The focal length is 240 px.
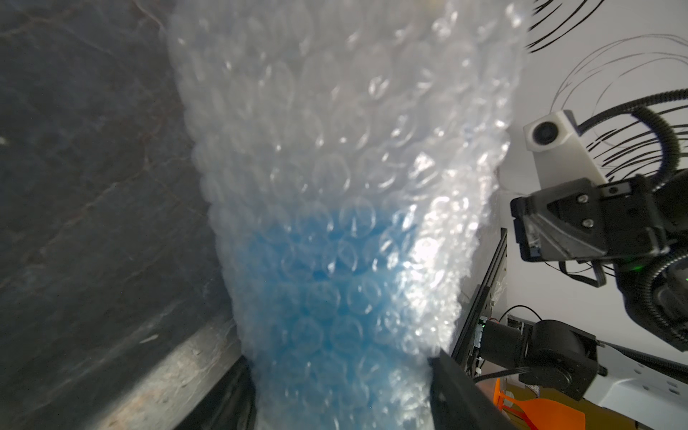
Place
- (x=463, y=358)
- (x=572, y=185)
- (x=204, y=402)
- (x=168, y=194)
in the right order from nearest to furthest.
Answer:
(x=204, y=402) → (x=168, y=194) → (x=572, y=185) → (x=463, y=358)

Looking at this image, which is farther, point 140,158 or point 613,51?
point 613,51

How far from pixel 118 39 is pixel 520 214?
0.947 feet

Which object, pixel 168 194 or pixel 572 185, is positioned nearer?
pixel 168 194

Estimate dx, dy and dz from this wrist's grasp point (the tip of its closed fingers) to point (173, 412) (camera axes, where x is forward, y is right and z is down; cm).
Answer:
(0.4, -7.0, 2.6)

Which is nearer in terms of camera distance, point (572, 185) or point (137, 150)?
point (137, 150)

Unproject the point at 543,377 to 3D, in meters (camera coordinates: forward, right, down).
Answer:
(0.359, 0.303, 0.226)

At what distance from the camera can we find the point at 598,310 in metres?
0.608

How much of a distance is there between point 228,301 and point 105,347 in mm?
41

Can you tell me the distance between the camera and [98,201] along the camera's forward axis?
0.079 metres

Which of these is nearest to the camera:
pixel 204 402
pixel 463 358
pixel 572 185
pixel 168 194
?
pixel 204 402

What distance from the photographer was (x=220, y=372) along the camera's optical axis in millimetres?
112

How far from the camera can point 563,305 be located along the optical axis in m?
0.647

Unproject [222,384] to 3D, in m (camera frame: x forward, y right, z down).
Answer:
(0.072, -0.036, 0.047)

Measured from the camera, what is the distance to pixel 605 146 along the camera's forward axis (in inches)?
18.17

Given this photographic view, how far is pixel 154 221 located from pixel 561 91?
647 millimetres

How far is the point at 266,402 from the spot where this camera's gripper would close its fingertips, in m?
0.031

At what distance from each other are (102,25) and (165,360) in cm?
11.2

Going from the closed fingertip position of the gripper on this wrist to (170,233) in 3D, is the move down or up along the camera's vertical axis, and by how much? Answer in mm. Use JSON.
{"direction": "up", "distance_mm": 44}

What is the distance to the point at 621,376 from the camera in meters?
0.311

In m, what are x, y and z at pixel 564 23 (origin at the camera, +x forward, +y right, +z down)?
(0.411, 0.381, -0.310)

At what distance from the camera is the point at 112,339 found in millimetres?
84

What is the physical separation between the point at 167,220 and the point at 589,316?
0.928m

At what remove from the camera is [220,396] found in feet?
0.223

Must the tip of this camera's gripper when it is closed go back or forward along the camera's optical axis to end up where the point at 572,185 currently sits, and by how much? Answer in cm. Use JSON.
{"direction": "forward", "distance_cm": 12.4}

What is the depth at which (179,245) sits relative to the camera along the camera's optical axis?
9.7cm

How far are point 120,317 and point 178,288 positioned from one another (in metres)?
0.019
